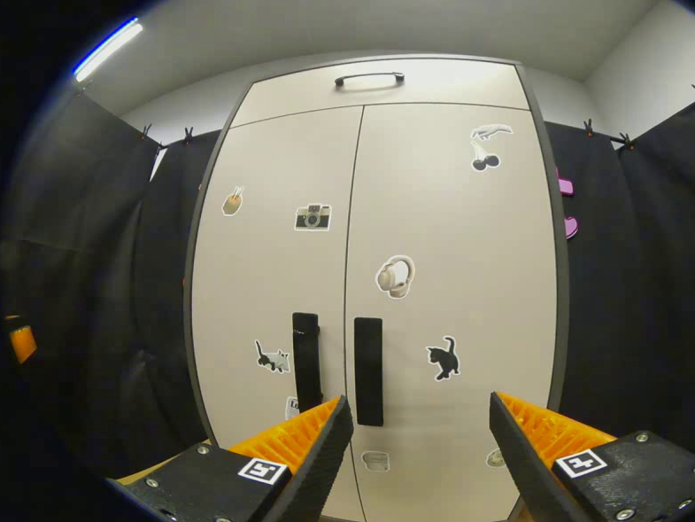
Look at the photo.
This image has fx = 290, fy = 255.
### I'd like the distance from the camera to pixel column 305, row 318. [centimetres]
~32.9 centimetres

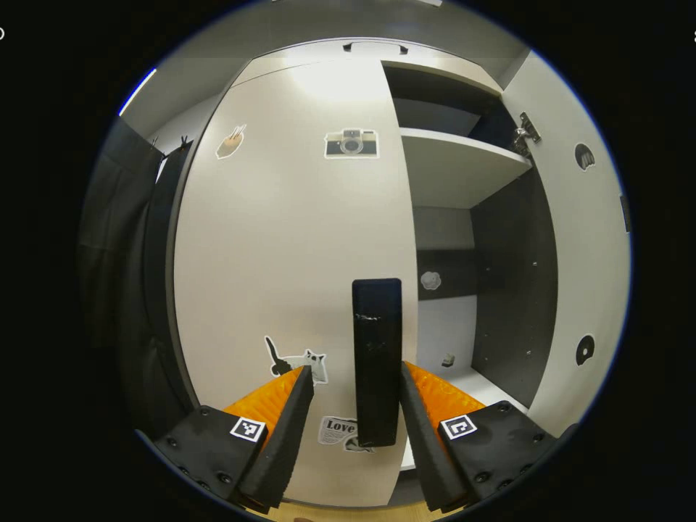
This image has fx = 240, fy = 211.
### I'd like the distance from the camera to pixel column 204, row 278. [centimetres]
~18.8 centimetres

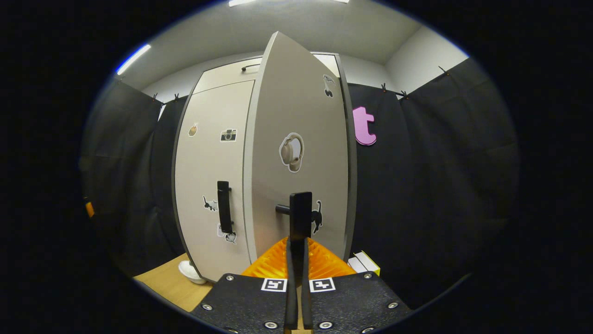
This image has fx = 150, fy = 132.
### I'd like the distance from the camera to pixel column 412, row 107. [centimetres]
~83.6 centimetres

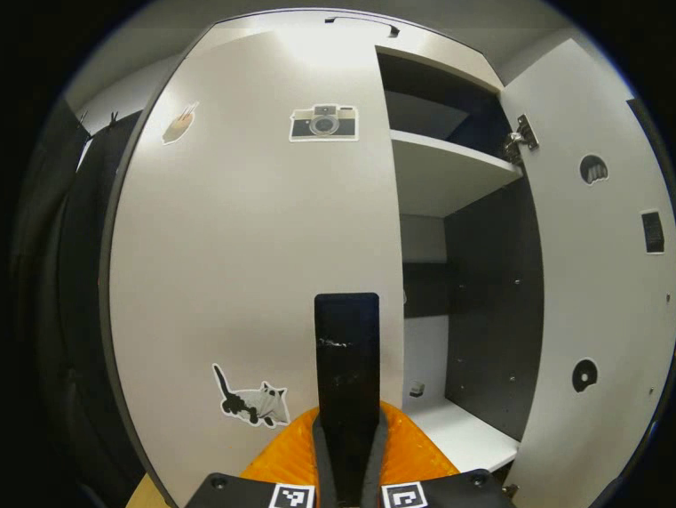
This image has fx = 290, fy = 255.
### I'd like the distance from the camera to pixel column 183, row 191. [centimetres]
~18.6 centimetres

